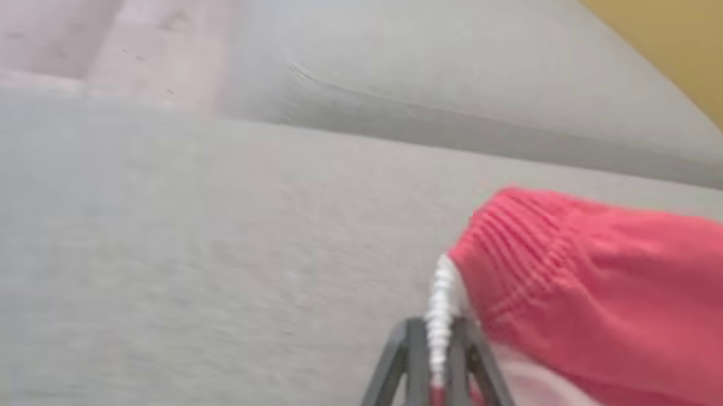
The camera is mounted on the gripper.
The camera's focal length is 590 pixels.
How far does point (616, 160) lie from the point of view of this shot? 583 millimeters.
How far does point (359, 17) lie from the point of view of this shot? 618 millimeters.
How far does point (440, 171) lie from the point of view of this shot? 344 millimeters.
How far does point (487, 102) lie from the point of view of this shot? 562 millimeters.
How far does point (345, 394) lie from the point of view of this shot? 187 millimeters.
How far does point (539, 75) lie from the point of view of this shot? 613 millimeters.
